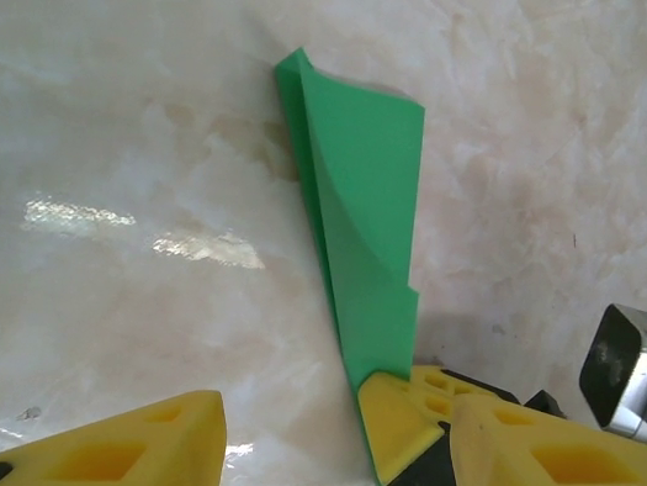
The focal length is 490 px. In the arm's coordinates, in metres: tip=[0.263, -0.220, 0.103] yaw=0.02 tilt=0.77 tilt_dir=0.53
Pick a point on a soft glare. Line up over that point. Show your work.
Soft glare: at (79, 216)
Going straight down, the gripper lands at: (165, 316)
Offset right in the image ≈ -0.024 m
Offset up in the image ≈ 0.034 m
Image right, in the arm's axes = (cos(yaw), sin(yaw)) = (cos(0.02), sin(0.02)) = (1.000, 0.020)
Image up, in the arm's axes = (-sin(yaw), cos(yaw)) = (-0.020, 1.000)
Move = offset right · image right + offset up · image up = -0.024 · (1.000, 0.020) + 0.034 · (-0.020, 1.000) = (-0.025, 0.034) m
New position = tip + move = (0.263, -0.220) + (-0.025, 0.034) = (0.238, -0.186) m
Distance to move = √((-0.025)² + 0.034²) = 0.042 m
Lined up before the move (within 0.02 m)? 0.042 ≥ 0.02, so no
